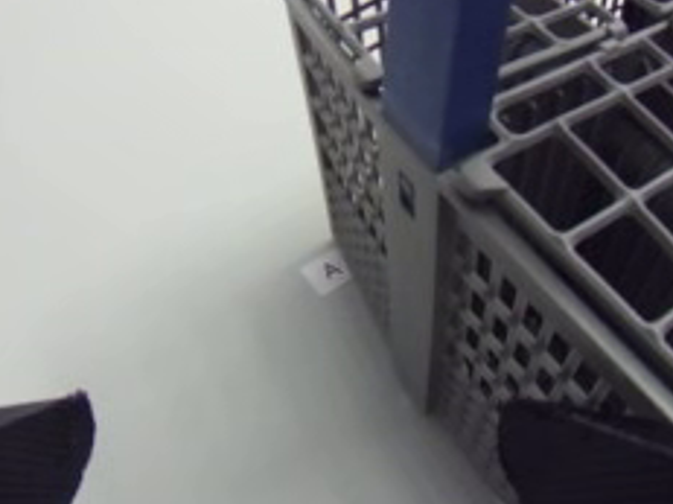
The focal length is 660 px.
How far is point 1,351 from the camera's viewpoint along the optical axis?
0.762 ft

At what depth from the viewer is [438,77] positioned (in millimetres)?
100

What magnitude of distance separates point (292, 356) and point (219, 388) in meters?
0.03

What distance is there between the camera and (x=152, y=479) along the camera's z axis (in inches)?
7.88

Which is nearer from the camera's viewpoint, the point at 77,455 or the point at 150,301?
the point at 77,455

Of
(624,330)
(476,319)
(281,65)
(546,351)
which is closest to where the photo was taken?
(624,330)

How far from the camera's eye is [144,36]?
338 mm

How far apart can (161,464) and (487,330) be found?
0.410 feet

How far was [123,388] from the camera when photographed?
219 millimetres

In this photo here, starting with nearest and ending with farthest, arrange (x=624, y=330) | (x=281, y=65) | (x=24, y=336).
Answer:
1. (x=624, y=330)
2. (x=24, y=336)
3. (x=281, y=65)

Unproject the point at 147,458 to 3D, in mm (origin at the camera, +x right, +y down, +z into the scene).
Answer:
(-62, 69, 204)

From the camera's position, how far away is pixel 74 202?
27.2cm

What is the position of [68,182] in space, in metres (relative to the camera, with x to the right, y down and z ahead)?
(-0.121, -0.032, 0.280)

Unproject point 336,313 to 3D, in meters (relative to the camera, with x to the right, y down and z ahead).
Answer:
(0.000, 0.021, 0.230)

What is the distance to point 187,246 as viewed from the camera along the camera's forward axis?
253 millimetres

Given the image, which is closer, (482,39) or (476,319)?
(482,39)

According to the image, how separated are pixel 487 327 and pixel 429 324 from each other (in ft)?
0.07

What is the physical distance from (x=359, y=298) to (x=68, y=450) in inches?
5.89

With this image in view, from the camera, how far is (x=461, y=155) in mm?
113

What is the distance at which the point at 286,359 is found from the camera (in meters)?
0.22

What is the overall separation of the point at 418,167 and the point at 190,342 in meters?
0.14

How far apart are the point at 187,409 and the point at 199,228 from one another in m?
0.08
